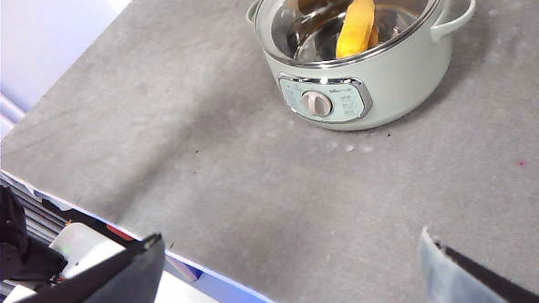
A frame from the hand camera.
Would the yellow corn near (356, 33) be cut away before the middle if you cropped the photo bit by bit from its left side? no
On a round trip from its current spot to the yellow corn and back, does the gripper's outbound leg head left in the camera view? no
